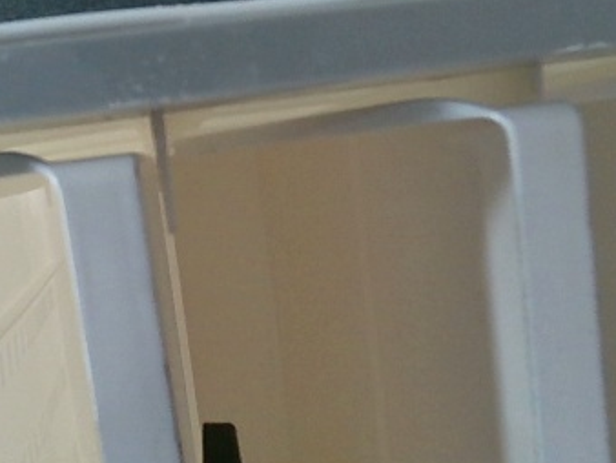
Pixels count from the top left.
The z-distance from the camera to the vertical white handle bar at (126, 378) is 10.3cm.
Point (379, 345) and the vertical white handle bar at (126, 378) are 10.4cm apart.
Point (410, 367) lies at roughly 17.8cm from the camera.
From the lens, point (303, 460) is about 25.5cm away.
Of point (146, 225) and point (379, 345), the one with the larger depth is point (379, 345).
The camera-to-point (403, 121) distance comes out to 12.4cm.
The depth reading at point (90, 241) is 10.0cm.
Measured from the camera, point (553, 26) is 10.9cm away.
